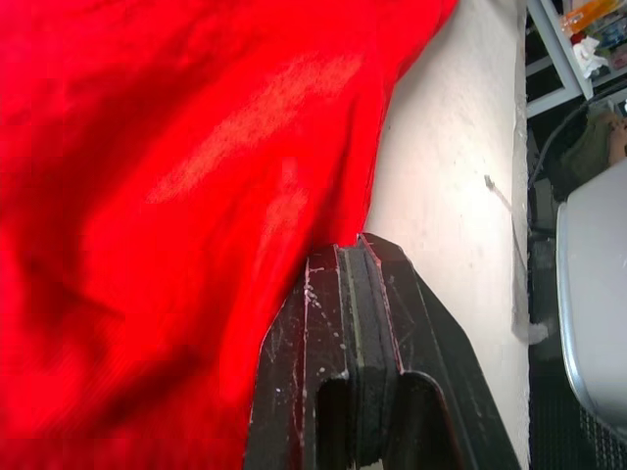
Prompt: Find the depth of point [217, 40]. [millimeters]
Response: The depth is 107 millimeters.

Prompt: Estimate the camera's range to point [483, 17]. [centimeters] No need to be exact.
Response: 31 centimeters, roughly.

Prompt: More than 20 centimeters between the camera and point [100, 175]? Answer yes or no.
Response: No

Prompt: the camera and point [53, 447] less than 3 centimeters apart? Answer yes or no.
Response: No

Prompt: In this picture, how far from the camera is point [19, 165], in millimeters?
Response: It's 69 millimeters away.

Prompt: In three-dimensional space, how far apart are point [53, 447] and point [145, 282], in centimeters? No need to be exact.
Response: Straight line: 3 centimeters.

